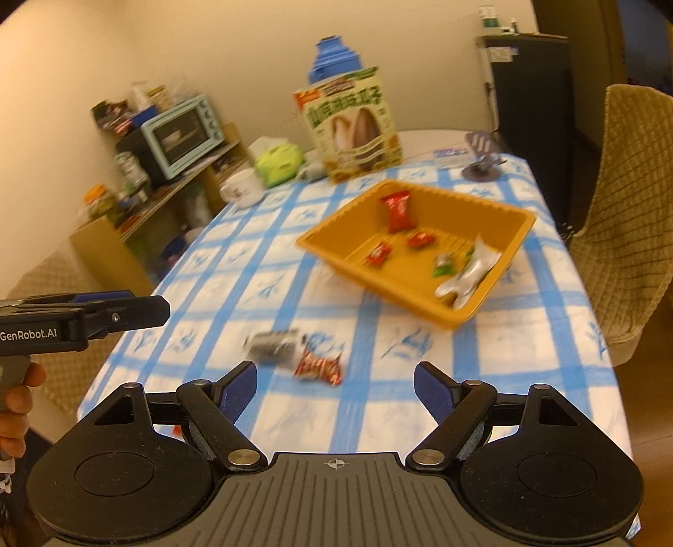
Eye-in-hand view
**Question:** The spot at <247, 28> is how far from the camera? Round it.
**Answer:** approximately 102 cm

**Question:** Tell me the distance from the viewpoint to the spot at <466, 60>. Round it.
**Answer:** approximately 94 cm

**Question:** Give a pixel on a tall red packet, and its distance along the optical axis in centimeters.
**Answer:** <396, 210>, 49 cm

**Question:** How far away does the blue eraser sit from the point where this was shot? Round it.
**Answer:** not in this picture

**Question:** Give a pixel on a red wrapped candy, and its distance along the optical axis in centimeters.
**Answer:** <318, 366>, 34 cm

